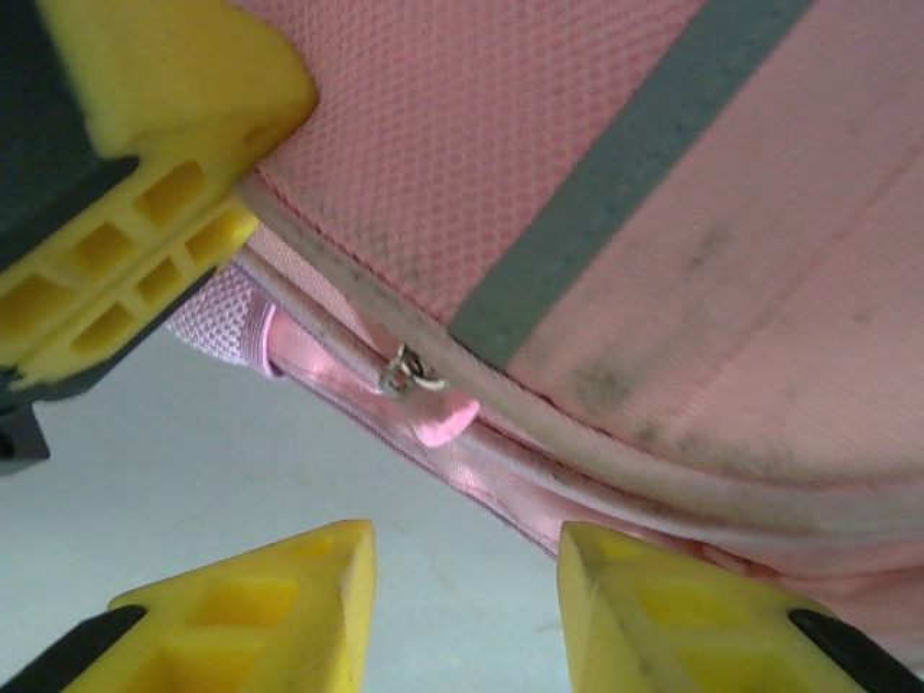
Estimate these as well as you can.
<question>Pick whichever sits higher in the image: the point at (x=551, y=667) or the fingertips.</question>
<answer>the fingertips</answer>
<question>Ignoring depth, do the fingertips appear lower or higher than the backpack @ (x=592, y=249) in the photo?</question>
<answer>lower</answer>
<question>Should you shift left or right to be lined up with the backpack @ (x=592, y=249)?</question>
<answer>right</answer>
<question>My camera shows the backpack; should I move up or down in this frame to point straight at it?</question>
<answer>up</answer>
